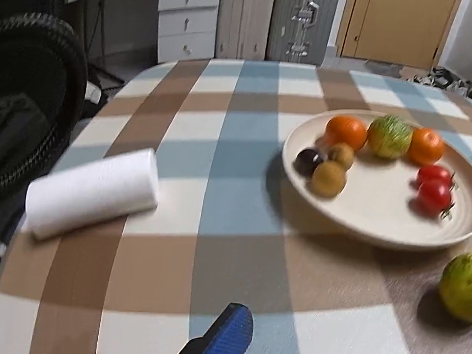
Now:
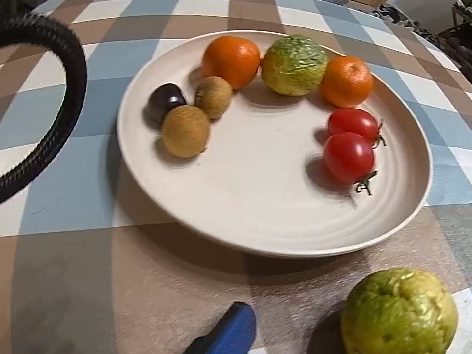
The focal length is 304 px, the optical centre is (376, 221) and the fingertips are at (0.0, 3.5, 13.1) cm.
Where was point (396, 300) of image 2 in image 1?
out of view
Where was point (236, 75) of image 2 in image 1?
[353, 143]
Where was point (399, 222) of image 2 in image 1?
[470, 231]
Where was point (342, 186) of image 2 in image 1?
[432, 215]
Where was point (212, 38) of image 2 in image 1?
[329, 116]
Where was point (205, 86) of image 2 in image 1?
[337, 150]
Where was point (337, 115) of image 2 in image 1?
[423, 169]
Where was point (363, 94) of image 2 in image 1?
[438, 154]
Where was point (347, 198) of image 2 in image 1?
[436, 223]
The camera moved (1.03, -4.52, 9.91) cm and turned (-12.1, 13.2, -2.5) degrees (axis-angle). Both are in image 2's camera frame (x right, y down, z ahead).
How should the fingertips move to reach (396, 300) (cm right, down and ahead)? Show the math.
Same point in image 1: out of view, so can't triangulate
Depth by eye ≈ 11.9 cm
Right of the camera = (x - centre x) * depth / focal length = (396 - 376) * 11.9 / 304 = 0.8 cm
Down from the camera = (y - centre y) * depth / focal length = (300 - 221) * 11.9 / 304 = 3.1 cm
From the fingertips = (right, down, depth) - fingertips = (0.8, 3.1, 11.9) - (0.0, 3.5, 13.1) = (0.8, -0.4, -1.2) cm
Is that point where the fingertips would close? yes
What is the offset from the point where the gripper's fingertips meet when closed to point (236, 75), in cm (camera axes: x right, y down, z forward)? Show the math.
Same point in image 1: (353, 143)
Lens distortion: too large to triangulate
Depth by eye ≈ 18.0 cm
Right of the camera ≈ -10.0 cm
Down from the camera ≈ -10.3 cm
From the fingertips = (right, down, depth) - fingertips = (-10.0, -10.3, 18.0) - (0.0, 3.5, 13.1) = (-10.0, -13.8, 4.9) cm
Is that point where the fingertips would close? no
